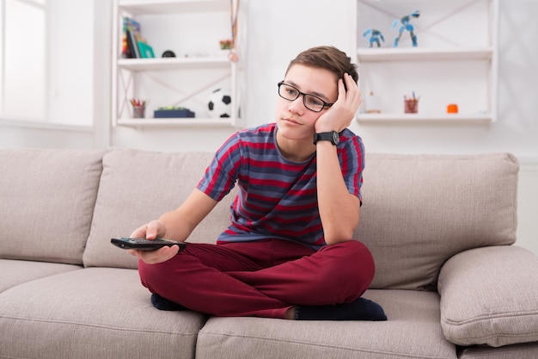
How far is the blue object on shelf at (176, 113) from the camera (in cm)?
321.9
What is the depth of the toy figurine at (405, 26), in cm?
291.1
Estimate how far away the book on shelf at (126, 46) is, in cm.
327.0
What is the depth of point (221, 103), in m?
3.211
